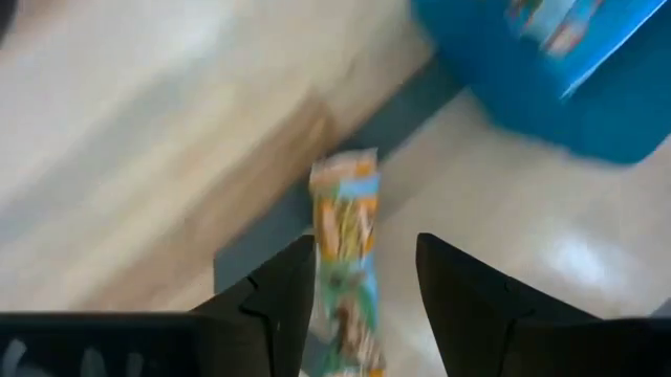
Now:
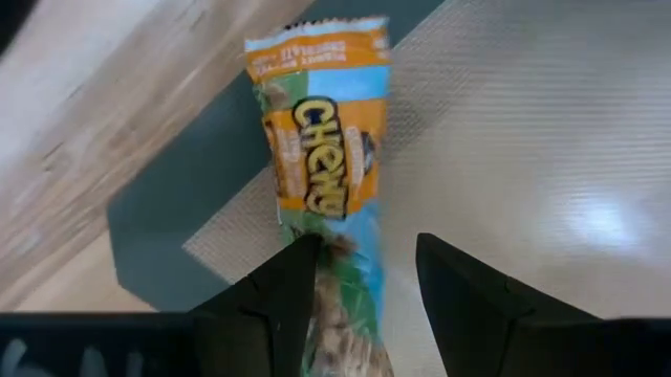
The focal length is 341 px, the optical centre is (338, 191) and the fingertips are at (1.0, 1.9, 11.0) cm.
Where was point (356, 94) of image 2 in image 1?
[363, 192]
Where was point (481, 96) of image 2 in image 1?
[432, 184]
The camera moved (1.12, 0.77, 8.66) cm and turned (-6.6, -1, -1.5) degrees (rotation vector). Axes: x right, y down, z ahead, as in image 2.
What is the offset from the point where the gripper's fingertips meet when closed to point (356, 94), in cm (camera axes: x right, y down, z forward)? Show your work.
Match in image 1: (363, 192)
Lens distortion: small
With the camera's turn undone = (363, 192) rotated by (6.6, 1, 1.5) degrees = (370, 153)
Disparity in y = 153 - 94 = 59 px
Pixels from centre = 153 - 191 = -38 px
Depth = (focal length * move down - pixels from centre * move ahead) / disparity = (341 * 0.77 - (-38) * 8.66) / 59 = (262.57 - (-329.08)) / 59 = 591.65 / 59 = 10.0 cm
Right of the camera = (x - centre x) * depth / focal length = (356 - 338) * 10.0 / 341 = 0.5 cm
Down from the camera = (y - centre y) * depth / focal length = (94 - 191) * 10.0 / 341 = -2.8 cm
From the fingertips = (right, down, depth) - fingertips = (0.5, -2.8, 10.0) - (1.0, 1.9, 11.0) = (-0.5, -4.7, -1.0) cm
Between the fingers? no
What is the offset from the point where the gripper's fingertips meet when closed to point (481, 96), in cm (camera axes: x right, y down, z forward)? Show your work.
Match in image 1: (432, 184)
Lens distortion: small
With the camera's turn undone = (432, 184) rotated by (6.6, 1, 1.5) degrees = (440, 147)
Disparity in y = 147 - 96 = 51 px
Pixels from centre = 147 - 191 = -44 px
Depth = (focal length * move down - pixels from centre * move ahead) / disparity = (341 * 0.77 - (-44) * 8.66) / 51 = (262.57 - (-381.04)) / 51 = 643.61 / 51 = 12.6 cm
Right of the camera = (x - centre x) * depth / focal length = (481 - 338) * 12.6 / 341 = 5.3 cm
Down from the camera = (y - centre y) * depth / focal length = (96 - 191) * 12.6 / 341 = -3.5 cm
From the fingertips = (right, down, depth) - fingertips = (5.3, -3.5, 12.6) - (1.0, 1.9, 11.0) = (4.3, -5.4, 1.6) cm
Between the fingers? no
